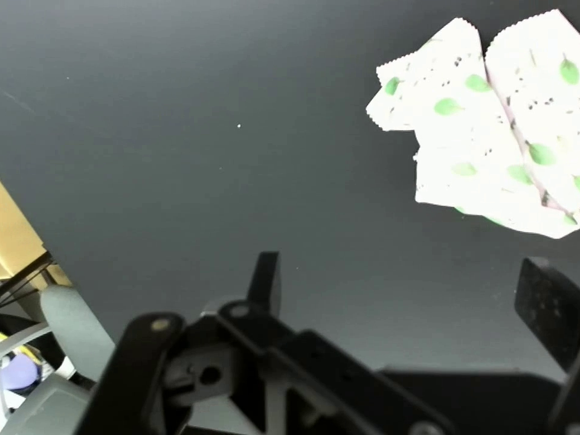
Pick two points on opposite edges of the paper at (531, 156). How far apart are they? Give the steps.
True size ≈ 15.6 cm
Endpoints: (447, 24), (577, 229)
Size in pixels = sqrt((577 - 447)^2 + (229 - 24)^2) = 243 px
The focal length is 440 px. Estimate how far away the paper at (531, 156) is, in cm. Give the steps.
Distance from the camera = focal length * true size / size in pixels = 440 * 15.6 / 243 = 28.2 cm
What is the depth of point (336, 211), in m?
0.413
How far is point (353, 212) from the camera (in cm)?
40.8
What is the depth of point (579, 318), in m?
0.126
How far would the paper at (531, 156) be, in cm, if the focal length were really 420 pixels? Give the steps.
Distance from the camera = focal length * true size / size in pixels = 420 * 15.6 / 243 = 27.0 cm
